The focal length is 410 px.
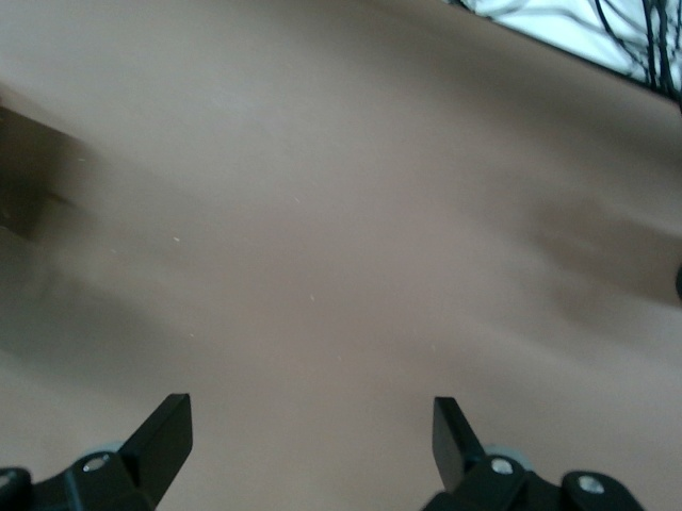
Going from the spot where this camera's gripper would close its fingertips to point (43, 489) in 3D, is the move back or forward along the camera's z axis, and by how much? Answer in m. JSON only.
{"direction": "back", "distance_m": 0.060}

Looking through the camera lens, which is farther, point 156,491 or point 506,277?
point 506,277

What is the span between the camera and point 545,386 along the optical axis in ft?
1.943

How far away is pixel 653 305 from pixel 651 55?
33.4 cm

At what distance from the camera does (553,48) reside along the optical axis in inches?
21.54

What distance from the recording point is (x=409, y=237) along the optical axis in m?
0.588

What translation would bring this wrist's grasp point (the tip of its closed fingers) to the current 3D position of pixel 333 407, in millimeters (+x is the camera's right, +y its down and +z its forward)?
(-5, 167, 458)

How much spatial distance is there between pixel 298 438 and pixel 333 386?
3.90 inches

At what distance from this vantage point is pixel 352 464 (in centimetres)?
62.8

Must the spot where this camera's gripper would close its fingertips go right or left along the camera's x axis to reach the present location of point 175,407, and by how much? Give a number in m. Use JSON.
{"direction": "left", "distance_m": 0.045}

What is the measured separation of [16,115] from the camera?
0.616m

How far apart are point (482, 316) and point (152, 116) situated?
56.1 cm

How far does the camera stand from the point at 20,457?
67.2cm

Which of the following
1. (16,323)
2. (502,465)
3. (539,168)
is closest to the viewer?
(502,465)

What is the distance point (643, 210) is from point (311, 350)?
19.83 inches

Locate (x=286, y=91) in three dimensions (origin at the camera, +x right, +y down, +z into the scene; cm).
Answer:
(-8.2, -23.6, 58.2)

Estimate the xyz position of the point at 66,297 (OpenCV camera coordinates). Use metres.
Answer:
(-0.433, 0.063, 0.638)

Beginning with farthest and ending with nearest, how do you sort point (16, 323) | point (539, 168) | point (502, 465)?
point (16, 323), point (539, 168), point (502, 465)

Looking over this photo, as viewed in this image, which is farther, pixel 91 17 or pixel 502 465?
pixel 91 17

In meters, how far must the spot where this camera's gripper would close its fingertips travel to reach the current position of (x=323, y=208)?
0.450

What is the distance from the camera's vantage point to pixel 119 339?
0.638 m

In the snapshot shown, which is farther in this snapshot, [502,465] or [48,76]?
[48,76]

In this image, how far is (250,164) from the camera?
0.596 meters

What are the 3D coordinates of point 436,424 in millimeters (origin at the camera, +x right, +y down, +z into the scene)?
(32, 57, 141)

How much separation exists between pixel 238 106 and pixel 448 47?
0.304 m

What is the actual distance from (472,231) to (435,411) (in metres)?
0.469

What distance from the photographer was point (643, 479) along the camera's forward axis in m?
0.593
